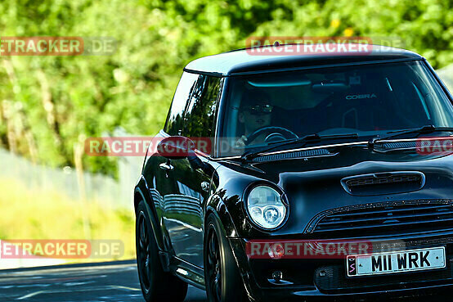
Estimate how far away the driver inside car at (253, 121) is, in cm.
1929.7
